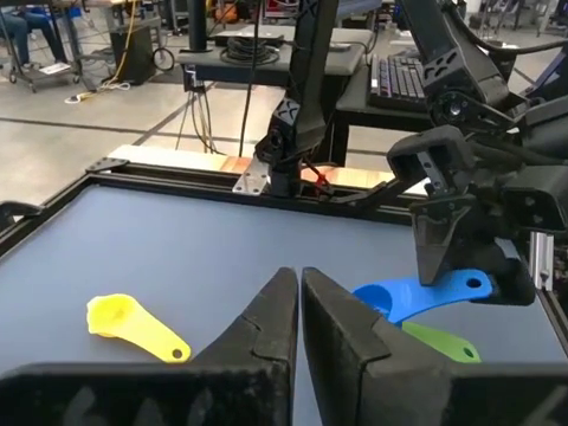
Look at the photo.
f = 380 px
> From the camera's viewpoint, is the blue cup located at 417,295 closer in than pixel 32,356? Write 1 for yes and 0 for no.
1
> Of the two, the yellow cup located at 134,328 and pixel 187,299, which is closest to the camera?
The yellow cup located at 134,328, by the look of it.
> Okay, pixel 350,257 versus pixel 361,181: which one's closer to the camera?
Should be pixel 350,257.
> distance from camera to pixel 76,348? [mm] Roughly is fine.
I'd estimate 403 millimeters.
